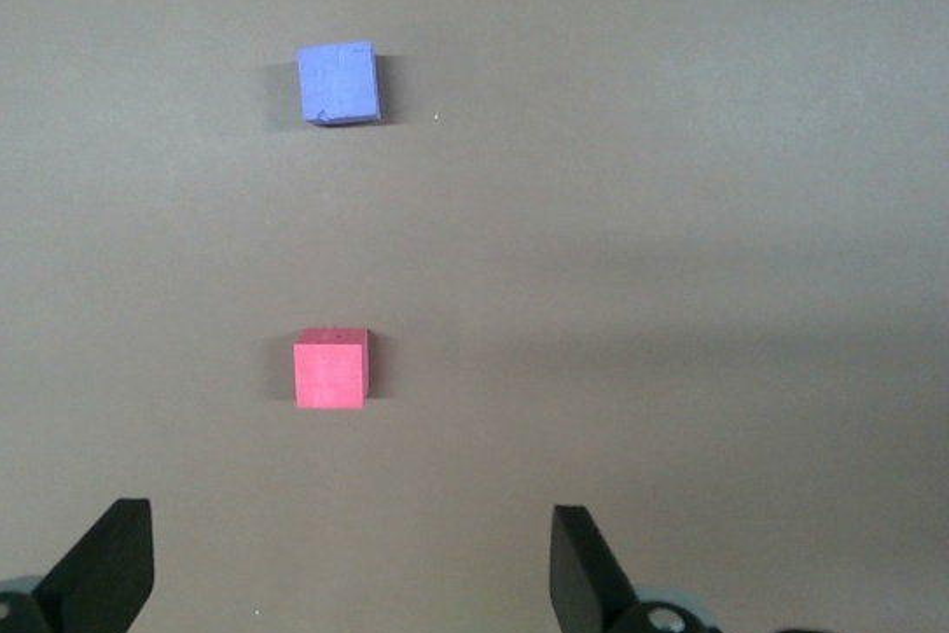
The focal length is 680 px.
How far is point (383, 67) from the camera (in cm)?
60.6
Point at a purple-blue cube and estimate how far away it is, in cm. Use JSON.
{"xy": [339, 84], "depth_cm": 55.5}
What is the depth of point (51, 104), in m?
0.622
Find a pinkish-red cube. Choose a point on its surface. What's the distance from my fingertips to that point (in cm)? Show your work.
Where the fingertips would meet: at (352, 543), depth ≈ 16.4 cm
Pinkish-red cube: at (332, 371), depth ≈ 59.5 cm
Forward = object depth − fingertip depth = 59.5 − 16.4 = 43.1 cm
Right of the fingertips ≈ -4.4 cm
Down from the fingertips ≈ 1.2 cm
Straight-line distance = √(forward² + right² + down²) = √(43.1² + (-4.4)² + 1.2²) = 43.3 cm
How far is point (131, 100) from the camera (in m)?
0.619
